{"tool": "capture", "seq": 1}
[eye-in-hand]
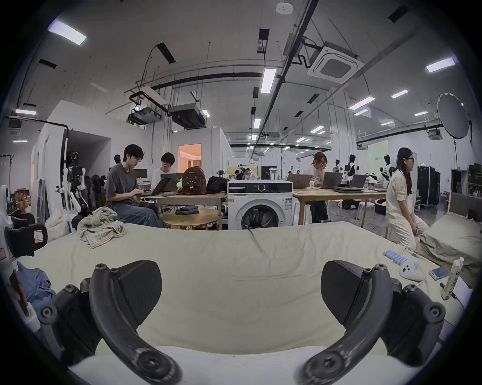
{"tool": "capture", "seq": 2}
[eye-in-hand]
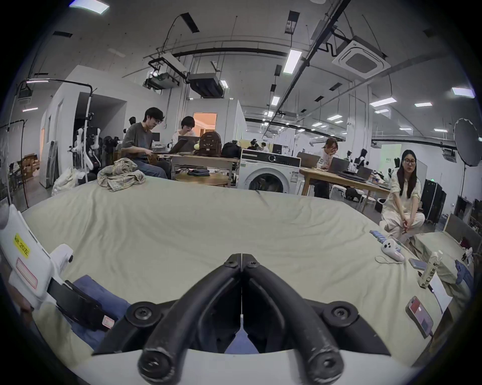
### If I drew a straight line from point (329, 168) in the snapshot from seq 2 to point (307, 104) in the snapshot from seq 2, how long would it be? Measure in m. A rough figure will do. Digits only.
7.3

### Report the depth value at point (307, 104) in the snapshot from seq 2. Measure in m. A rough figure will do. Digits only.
6.4

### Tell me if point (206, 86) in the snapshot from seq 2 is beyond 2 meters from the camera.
yes

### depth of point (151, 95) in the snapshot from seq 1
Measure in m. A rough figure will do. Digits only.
2.9

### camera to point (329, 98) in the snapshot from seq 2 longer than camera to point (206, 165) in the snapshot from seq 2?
yes

